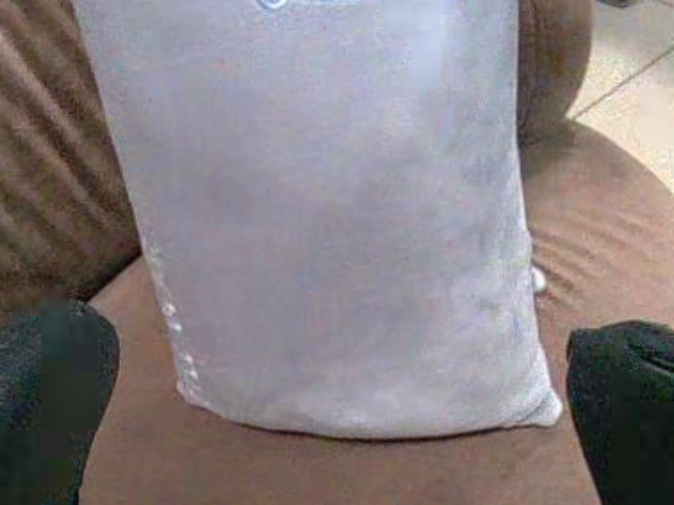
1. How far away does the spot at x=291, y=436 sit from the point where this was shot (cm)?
The depth is 52.8 cm.
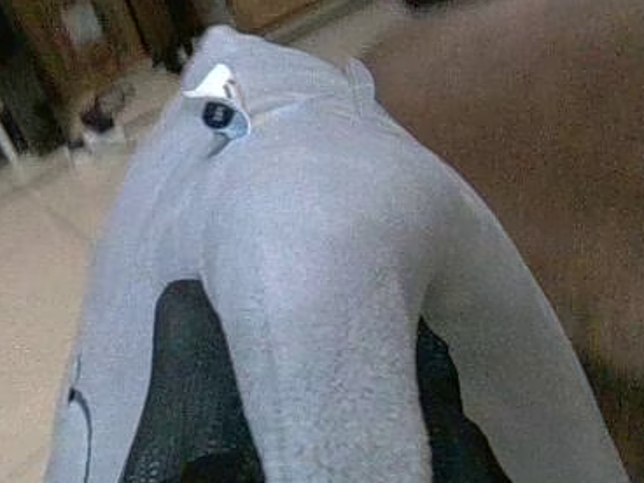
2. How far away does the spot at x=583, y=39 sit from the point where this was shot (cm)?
The depth is 38.9 cm.
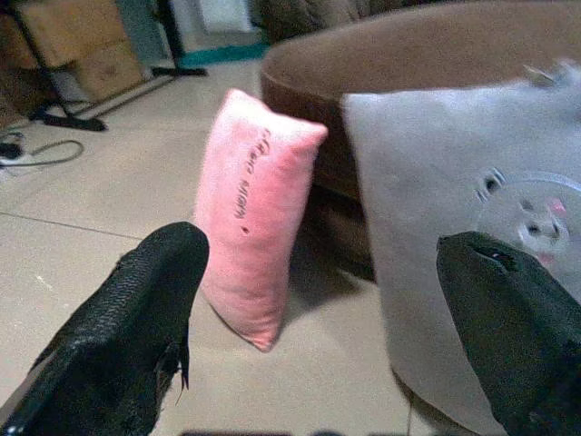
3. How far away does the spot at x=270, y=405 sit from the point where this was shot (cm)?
The depth is 53.5 cm.
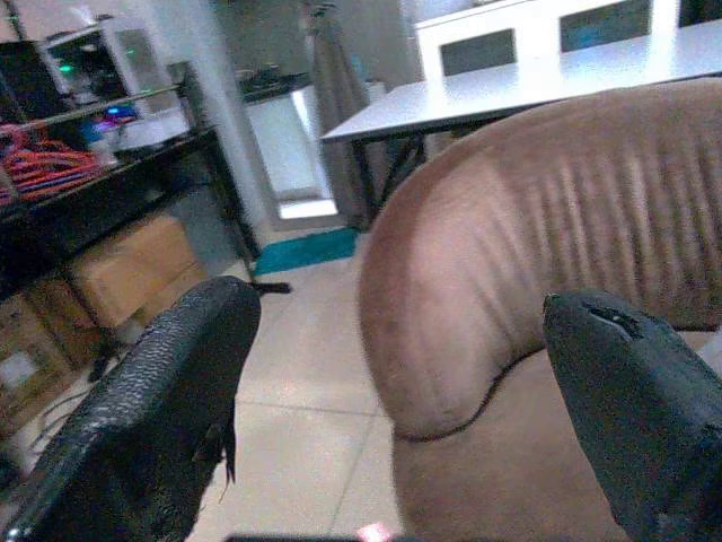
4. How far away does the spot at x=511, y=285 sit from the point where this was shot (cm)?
The depth is 72.6 cm.
